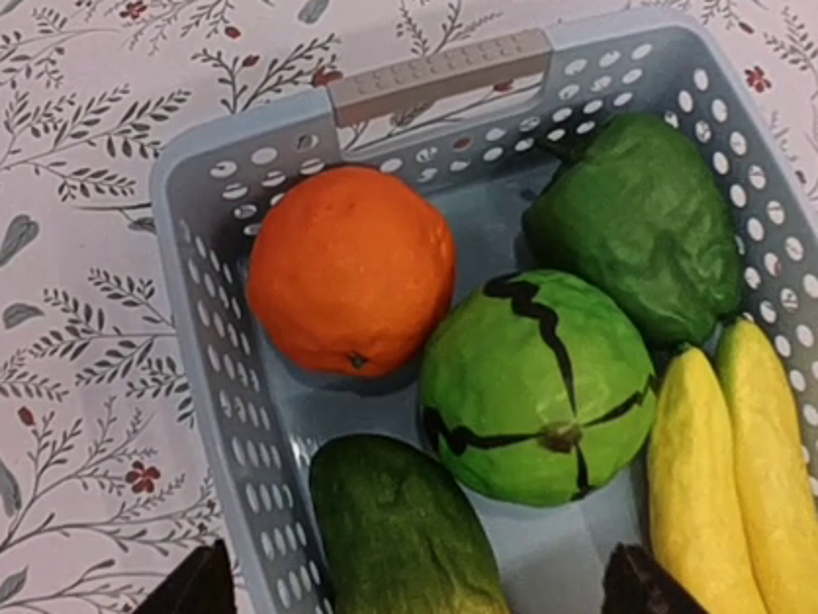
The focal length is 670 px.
Input: Please say which way the basket at 216,173 must be moved horizontally for it to be centred in this photo.
Output: right
Input: From the gripper, is the green ball toward the right or left edge of the image?
Output: right
Input: If the gripper wants to steer clear of the orange at 351,261, which way should it move laterally?
Output: right
Input: How must the basket at 216,173 translate in the camera frame (left/right, up/down, forward/back) to arrive where the green pepper at 633,219 is?
Output: right by 14.3cm; down by 1.6cm; forward by 0.0cm
Input: In the image, should the green ball move up or down to reach the basket at 216,173?
Output: up
